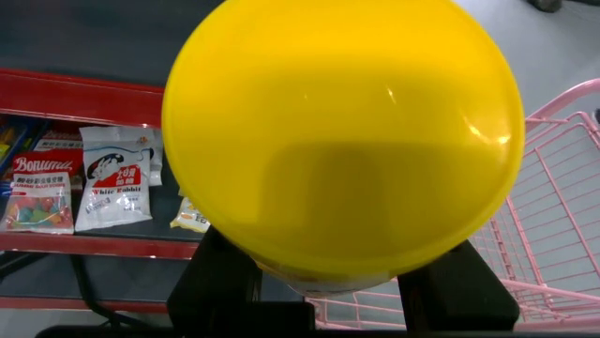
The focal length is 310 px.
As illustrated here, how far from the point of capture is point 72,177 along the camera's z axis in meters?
0.615

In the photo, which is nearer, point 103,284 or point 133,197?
point 133,197

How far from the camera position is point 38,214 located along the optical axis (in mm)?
590

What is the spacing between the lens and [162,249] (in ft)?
2.054

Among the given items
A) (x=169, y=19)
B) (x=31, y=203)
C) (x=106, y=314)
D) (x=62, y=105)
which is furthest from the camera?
(x=106, y=314)

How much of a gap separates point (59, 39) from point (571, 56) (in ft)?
10.578

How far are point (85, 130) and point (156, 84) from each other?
1.642 ft

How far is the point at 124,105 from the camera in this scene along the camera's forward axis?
0.902 feet

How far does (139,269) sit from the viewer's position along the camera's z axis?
958mm

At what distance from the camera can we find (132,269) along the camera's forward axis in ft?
3.132

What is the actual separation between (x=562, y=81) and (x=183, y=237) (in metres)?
2.865

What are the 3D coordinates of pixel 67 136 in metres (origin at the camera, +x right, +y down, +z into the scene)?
(-0.506, -0.078, 0.669)

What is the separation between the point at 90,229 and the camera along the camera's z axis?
603mm

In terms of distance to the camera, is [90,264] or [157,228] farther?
[90,264]

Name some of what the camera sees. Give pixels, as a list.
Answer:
- pink cart [562, 188]

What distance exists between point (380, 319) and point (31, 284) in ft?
3.568

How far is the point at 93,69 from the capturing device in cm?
26.9

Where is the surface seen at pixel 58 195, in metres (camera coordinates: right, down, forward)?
(-0.470, 0.047, 0.600)
